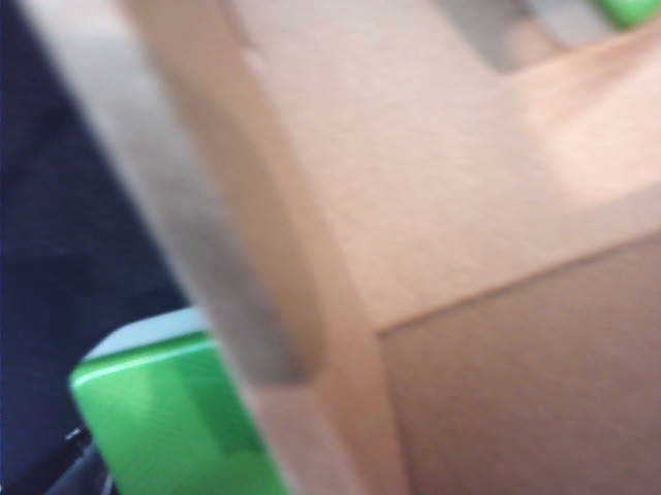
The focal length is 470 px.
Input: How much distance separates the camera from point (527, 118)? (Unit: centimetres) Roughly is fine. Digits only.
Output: 9
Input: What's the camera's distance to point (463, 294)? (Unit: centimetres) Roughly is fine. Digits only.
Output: 10
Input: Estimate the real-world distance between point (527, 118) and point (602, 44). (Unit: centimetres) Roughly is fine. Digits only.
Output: 2
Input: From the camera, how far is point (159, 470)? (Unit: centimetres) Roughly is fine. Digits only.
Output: 8
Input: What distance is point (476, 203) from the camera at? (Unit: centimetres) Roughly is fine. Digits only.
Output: 9
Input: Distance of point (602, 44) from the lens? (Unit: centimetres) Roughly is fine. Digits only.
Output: 9
